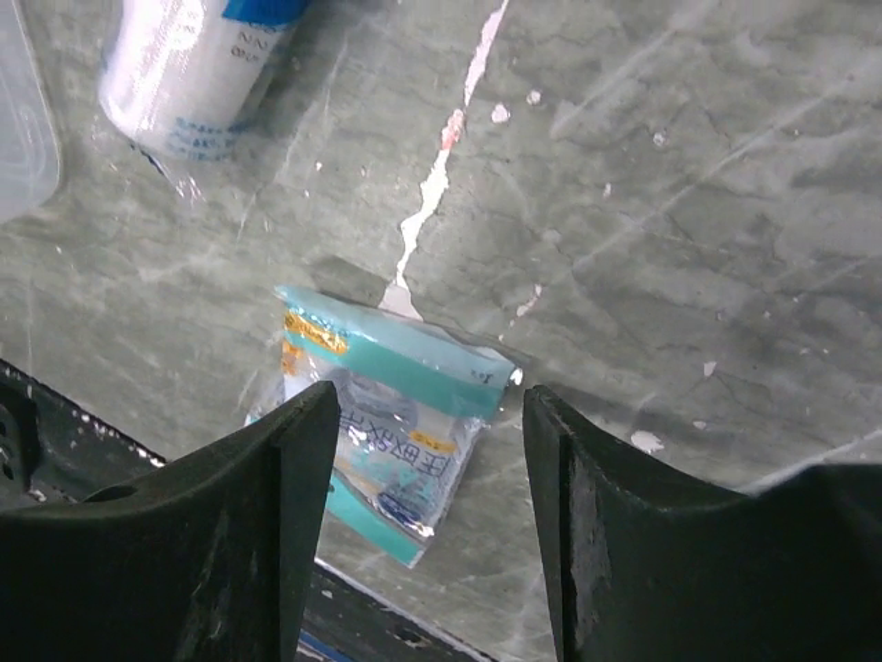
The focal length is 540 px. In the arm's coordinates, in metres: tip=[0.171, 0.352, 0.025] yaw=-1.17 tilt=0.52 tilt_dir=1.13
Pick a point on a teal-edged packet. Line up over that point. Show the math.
Teal-edged packet: at (418, 392)
Where the gripper would land: (440, 388)
Error right in the image: about -0.005 m
Error up in the image: about -0.001 m
Image right, in the arm's axes = (cos(yaw), sin(yaw)) = (cos(-1.17), sin(-1.17)) = (0.390, -0.921)
Image up, in the arm's axes = (-sin(yaw), cos(yaw)) = (0.921, 0.390)
Move = error right * image right + error up * image up = -0.005 * (0.390, -0.921) + (-0.001) * (0.921, 0.390) = (-0.003, 0.004) m
Goal = tip + move = (0.171, 0.352) + (-0.003, 0.004) = (0.168, 0.356) m
Length of the move = sqrt((-0.003)^2 + 0.004^2) = 0.005 m
Lined up to begin with (within 0.02 m)? 0.005 < 0.02, so yes
